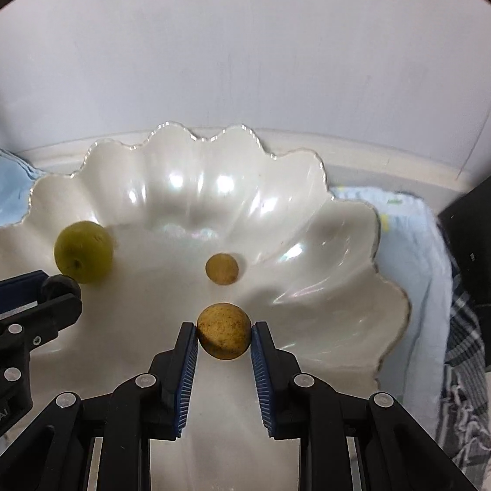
[INFO] required jaw opening for the brownish-yellow round fruit located at (223, 326): 2.3 centimeters
[INFO] more distant: the green fruit located at (83, 251) or the brownish-yellow round fruit located at (223, 326): The green fruit
[INFO] the bowl located at (180, 197) distance from lens: 22.3 centimeters
